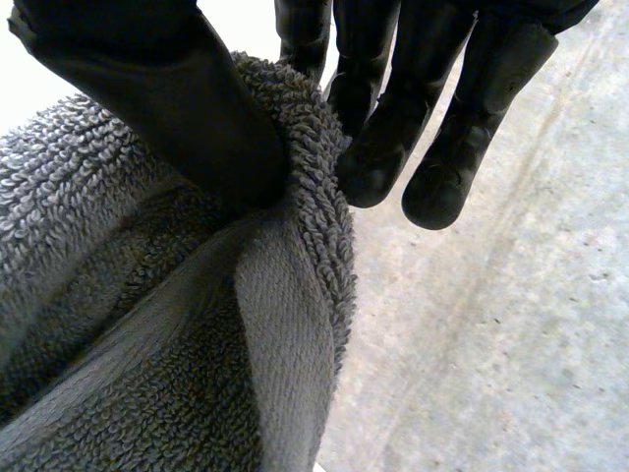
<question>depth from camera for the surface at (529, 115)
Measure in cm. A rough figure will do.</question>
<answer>~76 cm</answer>
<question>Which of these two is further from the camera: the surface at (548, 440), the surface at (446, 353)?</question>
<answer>the surface at (446, 353)</answer>
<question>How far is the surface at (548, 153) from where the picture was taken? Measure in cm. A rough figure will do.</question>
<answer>~72 cm</answer>
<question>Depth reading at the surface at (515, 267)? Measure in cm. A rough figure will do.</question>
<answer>~70 cm</answer>
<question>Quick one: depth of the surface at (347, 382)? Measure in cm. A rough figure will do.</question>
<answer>~80 cm</answer>
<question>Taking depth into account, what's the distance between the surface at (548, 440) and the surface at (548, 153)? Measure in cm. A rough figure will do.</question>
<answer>~50 cm</answer>
